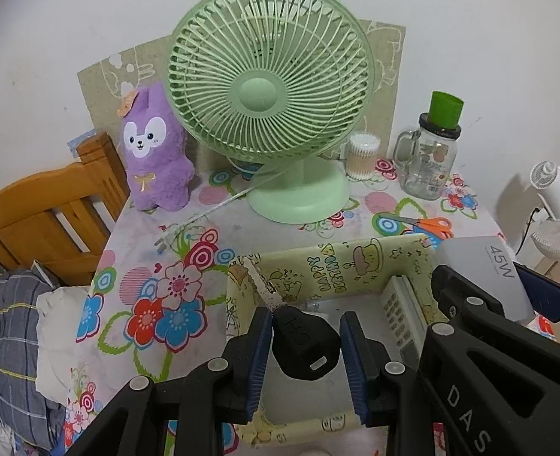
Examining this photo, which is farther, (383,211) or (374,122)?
(374,122)

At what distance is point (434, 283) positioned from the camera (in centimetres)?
11.8

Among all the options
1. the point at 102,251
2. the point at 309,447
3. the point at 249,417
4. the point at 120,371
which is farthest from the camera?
the point at 102,251

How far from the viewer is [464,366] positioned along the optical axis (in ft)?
0.146

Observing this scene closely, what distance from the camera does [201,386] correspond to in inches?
2.45

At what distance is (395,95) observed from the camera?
0.417 meters

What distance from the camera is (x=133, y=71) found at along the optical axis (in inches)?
13.87

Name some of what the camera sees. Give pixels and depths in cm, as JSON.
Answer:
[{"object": "green fan", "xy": [270, 98], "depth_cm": 21.9}, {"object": "flowered tablecloth", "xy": [150, 291], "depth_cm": 32.9}, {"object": "key", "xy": [305, 347], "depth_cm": 10.4}, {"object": "open yellow box", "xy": [343, 274], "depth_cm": 25.6}, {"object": "remote control", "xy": [399, 317], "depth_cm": 23.7}]

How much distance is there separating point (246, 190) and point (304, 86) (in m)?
0.242

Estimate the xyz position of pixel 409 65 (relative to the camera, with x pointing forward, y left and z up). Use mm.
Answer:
(370, -224, 302)

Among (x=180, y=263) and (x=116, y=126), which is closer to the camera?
(x=180, y=263)

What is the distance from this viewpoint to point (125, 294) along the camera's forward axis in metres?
0.327

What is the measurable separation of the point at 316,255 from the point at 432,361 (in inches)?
7.06

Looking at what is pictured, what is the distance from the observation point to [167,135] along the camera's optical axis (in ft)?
1.226

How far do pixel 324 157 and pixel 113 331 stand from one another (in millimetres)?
464

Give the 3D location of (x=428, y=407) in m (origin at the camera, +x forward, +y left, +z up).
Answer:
(0.048, -0.037, -0.046)

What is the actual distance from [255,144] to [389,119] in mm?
325

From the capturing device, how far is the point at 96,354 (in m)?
0.261
